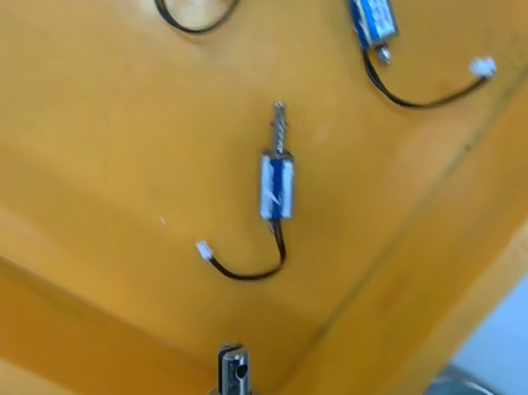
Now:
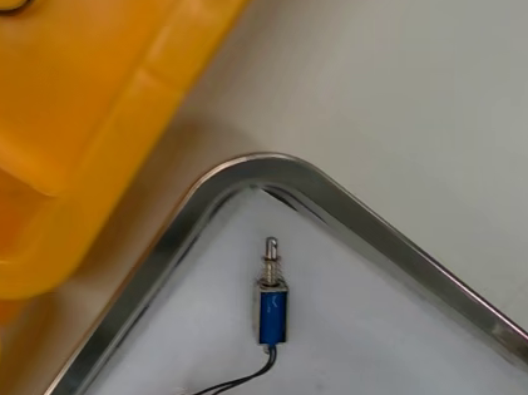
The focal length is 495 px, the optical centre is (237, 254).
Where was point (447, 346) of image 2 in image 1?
out of view
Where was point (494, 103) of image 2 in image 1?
out of view
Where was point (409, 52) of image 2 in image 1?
out of view
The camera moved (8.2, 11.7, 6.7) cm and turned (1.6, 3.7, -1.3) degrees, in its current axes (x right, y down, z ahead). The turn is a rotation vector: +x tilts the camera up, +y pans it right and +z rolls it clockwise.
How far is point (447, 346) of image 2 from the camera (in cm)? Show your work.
Same point in image 1: out of view, so can't triangulate
Estimated depth ≈ 26.8 cm
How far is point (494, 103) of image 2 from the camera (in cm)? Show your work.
Same point in image 1: out of view, so can't triangulate
Estimated depth ≈ 23.0 cm
